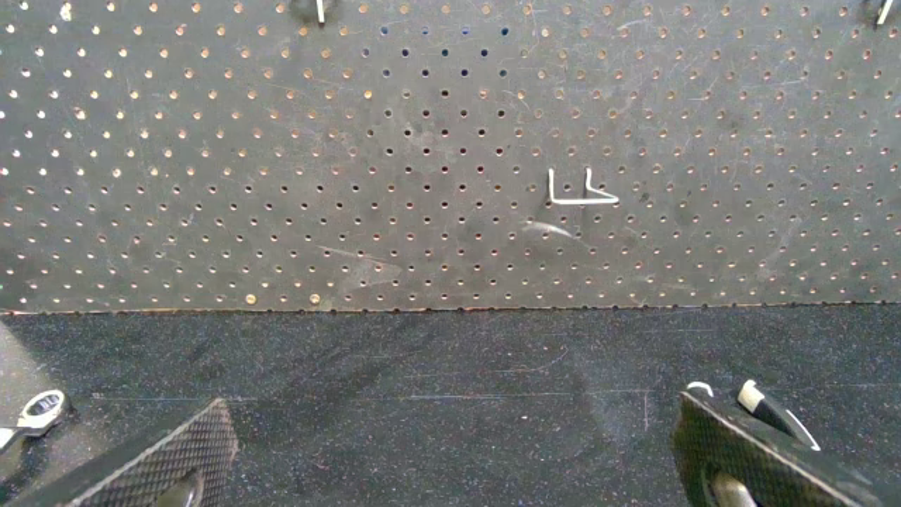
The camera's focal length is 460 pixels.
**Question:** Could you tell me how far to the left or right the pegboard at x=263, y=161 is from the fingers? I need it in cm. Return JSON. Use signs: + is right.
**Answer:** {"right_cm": -14.2}

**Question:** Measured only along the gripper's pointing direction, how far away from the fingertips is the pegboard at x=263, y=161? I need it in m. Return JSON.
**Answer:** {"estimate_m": 0.240}

